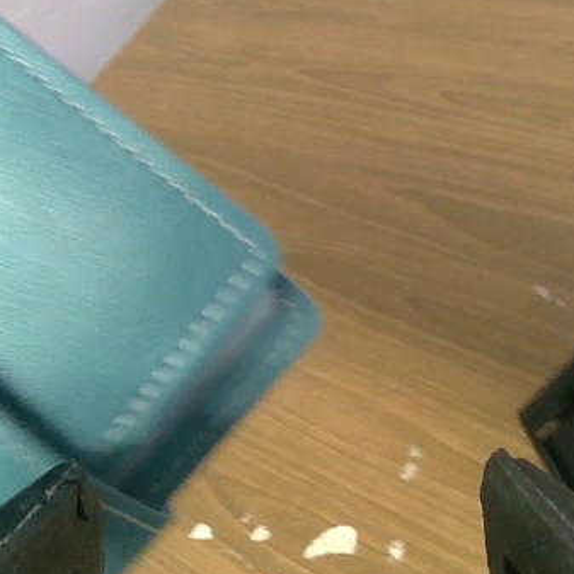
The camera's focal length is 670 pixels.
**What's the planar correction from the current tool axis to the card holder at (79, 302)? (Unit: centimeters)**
3.0 to the left; 2.6 up

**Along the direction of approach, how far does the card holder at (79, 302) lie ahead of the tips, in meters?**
0.011

